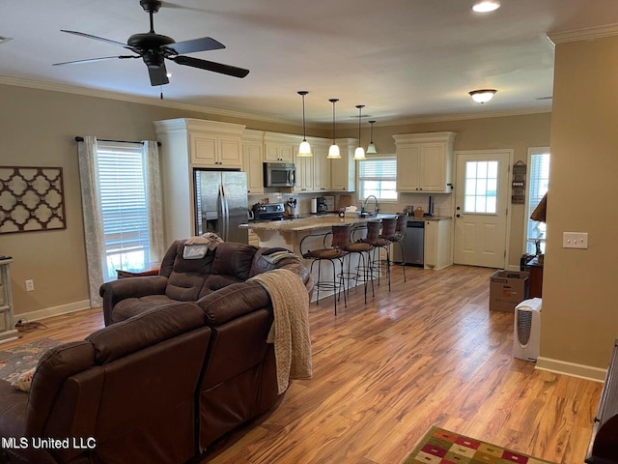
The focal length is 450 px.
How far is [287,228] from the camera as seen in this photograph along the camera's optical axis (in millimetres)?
5359

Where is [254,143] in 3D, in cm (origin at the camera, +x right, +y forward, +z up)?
(-87, 718, 141)

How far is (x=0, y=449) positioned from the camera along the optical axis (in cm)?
196

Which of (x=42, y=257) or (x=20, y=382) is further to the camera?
(x=42, y=257)

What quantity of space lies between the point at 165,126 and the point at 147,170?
64cm

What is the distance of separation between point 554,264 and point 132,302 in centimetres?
348

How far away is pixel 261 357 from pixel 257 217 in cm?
485

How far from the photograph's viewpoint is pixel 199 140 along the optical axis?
5.94 meters

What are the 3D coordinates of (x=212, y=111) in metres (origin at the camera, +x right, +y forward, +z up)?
(-1.44, 6.76, 1.80)

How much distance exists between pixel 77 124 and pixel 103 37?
231 cm

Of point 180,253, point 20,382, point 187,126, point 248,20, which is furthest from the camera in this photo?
point 187,126

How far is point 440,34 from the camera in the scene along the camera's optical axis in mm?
3305

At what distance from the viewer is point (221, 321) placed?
2.36m

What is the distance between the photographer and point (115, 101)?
560 cm

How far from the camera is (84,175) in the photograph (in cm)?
530

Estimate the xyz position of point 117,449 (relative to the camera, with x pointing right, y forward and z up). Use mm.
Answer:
(-831, 1957, -944)

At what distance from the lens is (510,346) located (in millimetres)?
4172

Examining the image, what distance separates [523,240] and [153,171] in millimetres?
5781

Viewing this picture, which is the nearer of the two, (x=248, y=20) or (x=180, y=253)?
(x=248, y=20)

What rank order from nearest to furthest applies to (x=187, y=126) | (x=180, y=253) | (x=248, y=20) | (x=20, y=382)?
(x=20, y=382) → (x=248, y=20) → (x=180, y=253) → (x=187, y=126)

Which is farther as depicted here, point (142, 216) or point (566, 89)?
point (142, 216)

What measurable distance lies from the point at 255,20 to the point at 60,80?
2924 millimetres

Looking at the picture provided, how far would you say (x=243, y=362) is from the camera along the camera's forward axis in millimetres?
2570
